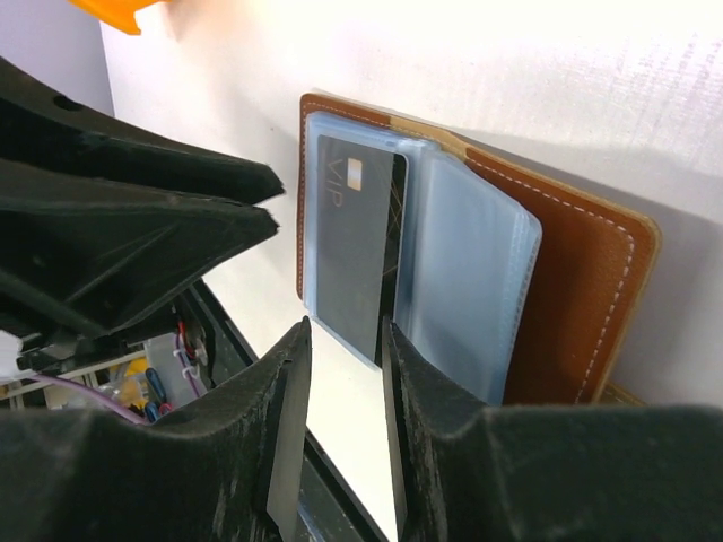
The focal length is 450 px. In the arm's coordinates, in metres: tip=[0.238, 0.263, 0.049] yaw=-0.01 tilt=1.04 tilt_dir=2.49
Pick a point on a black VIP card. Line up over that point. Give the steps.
Black VIP card: at (363, 180)
Spot straight below the gripper: (396, 315)
Offset right in the image: about -0.018 m
Offset up in the image: about 0.047 m
Image right, in the arm's axes = (cos(yaw), sin(yaw)) = (cos(-0.01), sin(-0.01)) = (1.000, -0.010)
Image up, in the arm's axes = (-sin(yaw), cos(yaw)) = (0.010, 1.000)
Move = offset right * image right + offset up * image up = -0.018 * (1.000, -0.010) + 0.047 * (0.010, 1.000) = (-0.018, 0.047) m
Goal = tip + move = (0.238, 0.263) + (-0.018, 0.047) = (0.220, 0.310) m
Distance to move = sqrt((-0.018)^2 + 0.047^2) = 0.050 m
Lined up before moving (within 0.02 m)? 0.050 >= 0.02, so no
